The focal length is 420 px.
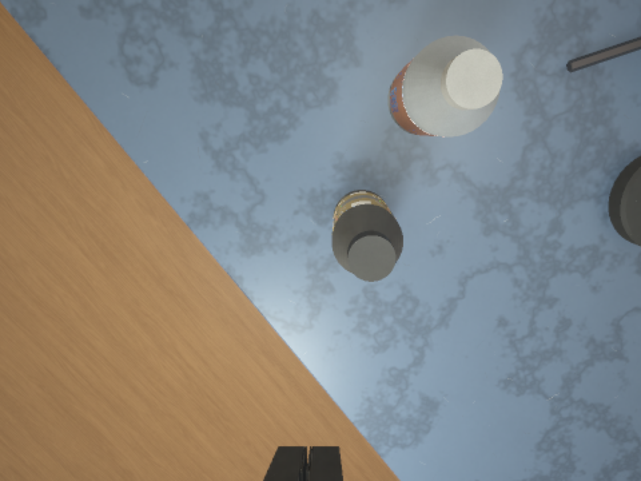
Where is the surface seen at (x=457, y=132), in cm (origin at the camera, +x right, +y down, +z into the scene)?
(8.8, -6.9, 26.1)

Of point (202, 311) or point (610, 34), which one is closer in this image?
point (610, 34)

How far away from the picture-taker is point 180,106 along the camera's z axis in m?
0.364

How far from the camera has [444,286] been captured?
0.395 m

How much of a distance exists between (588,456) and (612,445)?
28 millimetres

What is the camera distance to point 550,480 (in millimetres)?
446

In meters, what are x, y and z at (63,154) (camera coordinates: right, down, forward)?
(-0.615, -0.208, 1.048)

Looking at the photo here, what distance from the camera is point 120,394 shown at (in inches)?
47.78

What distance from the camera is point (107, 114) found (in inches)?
14.53

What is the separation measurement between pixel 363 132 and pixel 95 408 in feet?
4.049

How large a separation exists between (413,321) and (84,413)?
119.6 centimetres

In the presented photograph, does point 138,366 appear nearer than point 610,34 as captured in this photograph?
No

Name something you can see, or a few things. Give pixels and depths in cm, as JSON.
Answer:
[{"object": "bottle", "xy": [366, 242], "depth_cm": 25.5}]

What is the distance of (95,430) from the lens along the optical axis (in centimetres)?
124.8

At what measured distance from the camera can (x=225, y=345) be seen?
3.808ft

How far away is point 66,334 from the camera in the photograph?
117.2cm

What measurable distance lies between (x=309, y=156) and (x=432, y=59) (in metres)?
0.152
